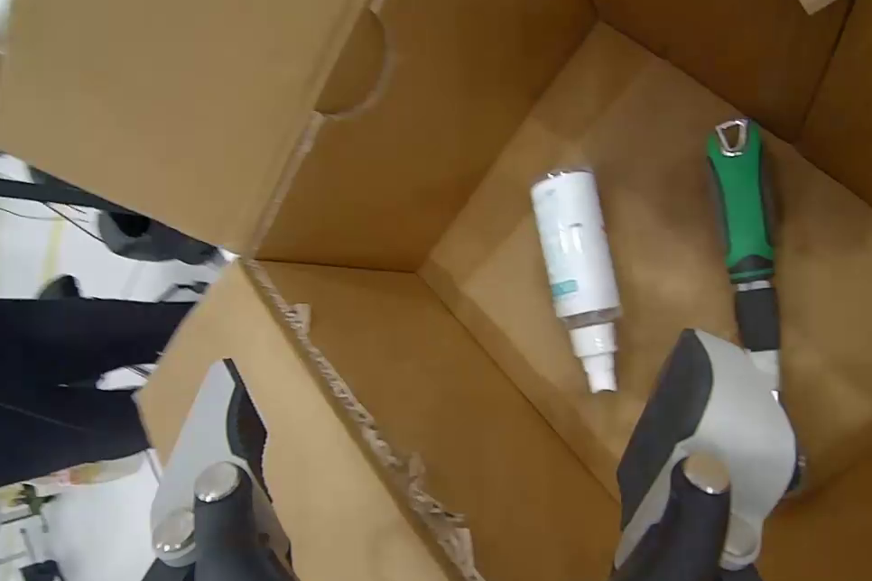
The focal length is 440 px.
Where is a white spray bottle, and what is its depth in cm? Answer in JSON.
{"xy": [579, 259], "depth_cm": 25.9}
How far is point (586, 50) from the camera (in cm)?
28.4
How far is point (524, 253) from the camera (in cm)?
31.8
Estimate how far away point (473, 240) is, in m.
0.34
